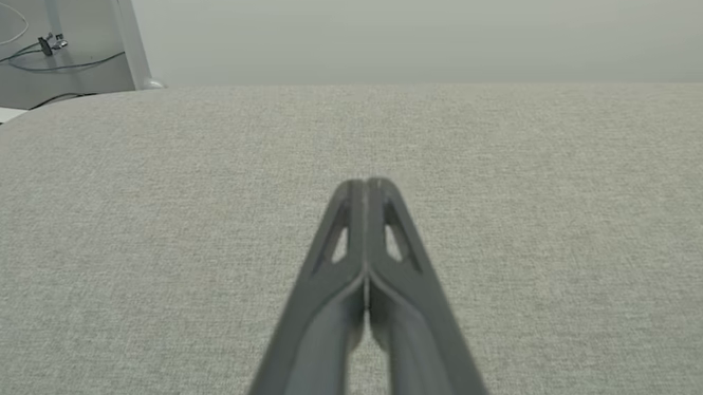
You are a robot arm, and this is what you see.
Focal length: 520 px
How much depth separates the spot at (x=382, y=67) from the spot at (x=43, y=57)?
78.7 cm
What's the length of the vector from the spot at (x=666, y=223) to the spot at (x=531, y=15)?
42.8 cm
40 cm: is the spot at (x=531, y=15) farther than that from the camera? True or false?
true
